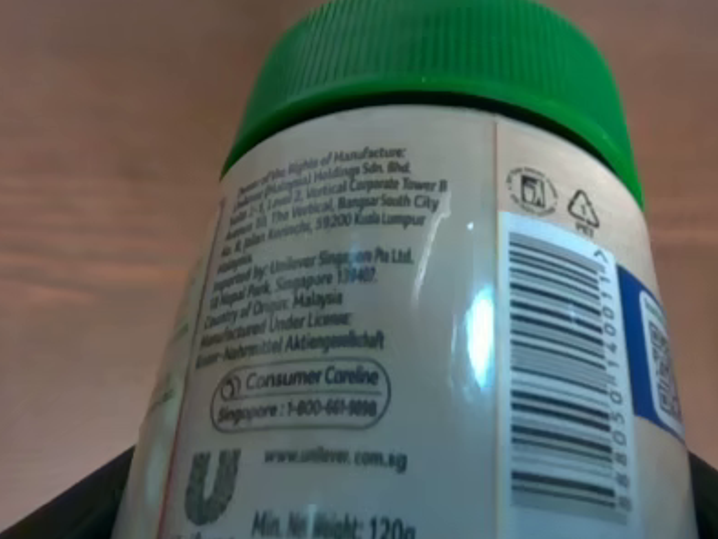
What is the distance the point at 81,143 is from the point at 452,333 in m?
0.333

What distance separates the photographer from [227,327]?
69 mm

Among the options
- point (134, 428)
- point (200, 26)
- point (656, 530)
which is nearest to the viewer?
point (656, 530)

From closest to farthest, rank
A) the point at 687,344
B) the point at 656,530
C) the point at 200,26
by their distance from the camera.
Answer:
the point at 656,530
the point at 200,26
the point at 687,344

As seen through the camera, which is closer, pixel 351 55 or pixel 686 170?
pixel 351 55

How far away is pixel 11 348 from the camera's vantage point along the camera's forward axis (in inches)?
12.57

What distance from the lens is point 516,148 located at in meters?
0.069

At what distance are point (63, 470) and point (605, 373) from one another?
32.3 cm

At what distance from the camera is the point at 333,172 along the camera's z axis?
7.0cm

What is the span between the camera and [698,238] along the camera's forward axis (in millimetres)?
429

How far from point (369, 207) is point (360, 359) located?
0.056 ft

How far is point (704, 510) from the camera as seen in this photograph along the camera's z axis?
65mm

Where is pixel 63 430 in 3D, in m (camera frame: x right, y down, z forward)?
(-0.153, 0.083, 0.320)

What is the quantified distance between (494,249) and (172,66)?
13.38 inches

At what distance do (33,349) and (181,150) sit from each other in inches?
5.24

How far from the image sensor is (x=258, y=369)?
6.4 cm

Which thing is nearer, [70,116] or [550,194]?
[550,194]

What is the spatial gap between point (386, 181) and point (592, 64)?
41 mm

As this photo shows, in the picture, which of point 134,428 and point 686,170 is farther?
point 686,170

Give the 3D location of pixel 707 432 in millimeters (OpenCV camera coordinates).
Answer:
(249, 116, 409)

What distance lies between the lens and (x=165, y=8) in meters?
0.360

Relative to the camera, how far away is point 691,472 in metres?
0.071

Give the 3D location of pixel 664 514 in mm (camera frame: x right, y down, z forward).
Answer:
(33, 26, 62)
